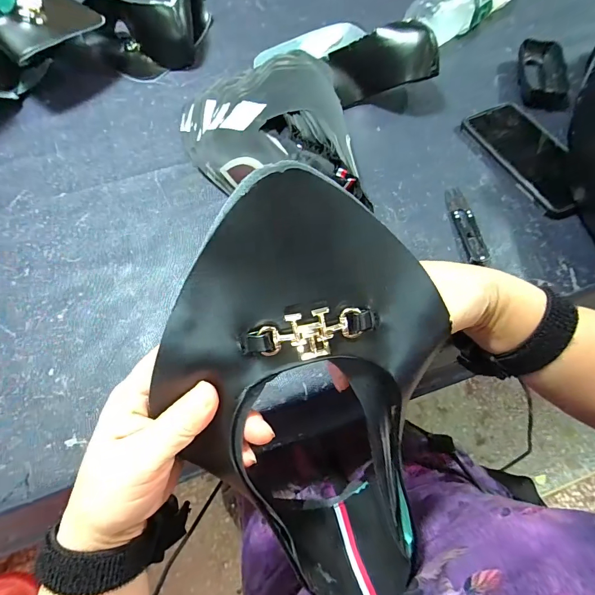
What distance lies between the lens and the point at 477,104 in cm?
47.9

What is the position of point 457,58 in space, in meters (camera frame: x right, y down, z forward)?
(0.227, -0.337, 0.524)

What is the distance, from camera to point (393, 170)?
1.422 feet

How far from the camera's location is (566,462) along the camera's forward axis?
0.94 meters

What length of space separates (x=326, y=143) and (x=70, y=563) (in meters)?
0.36

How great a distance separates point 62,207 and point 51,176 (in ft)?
0.16

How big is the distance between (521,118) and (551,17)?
0.29m

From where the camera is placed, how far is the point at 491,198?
1.338ft

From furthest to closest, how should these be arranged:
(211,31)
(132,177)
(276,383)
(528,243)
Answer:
(211,31) → (132,177) → (528,243) → (276,383)

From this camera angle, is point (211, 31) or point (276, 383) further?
point (211, 31)

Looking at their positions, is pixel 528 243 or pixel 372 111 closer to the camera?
pixel 528 243

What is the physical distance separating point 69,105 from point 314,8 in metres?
0.40

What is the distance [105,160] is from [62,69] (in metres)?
0.20

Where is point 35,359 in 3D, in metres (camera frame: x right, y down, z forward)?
(-0.237, 0.056, 0.335)

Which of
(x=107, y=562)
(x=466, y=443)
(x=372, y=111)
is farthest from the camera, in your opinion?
(x=466, y=443)

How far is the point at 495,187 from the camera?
0.42 m

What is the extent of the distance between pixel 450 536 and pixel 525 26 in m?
0.70

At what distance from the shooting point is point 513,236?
38.4cm

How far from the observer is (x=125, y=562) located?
0.20 meters

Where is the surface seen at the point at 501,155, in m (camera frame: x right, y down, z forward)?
(0.237, -0.166, 0.432)

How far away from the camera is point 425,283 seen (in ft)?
0.64

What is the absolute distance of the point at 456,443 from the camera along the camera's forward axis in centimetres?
96.5

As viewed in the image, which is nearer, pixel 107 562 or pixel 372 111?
pixel 107 562
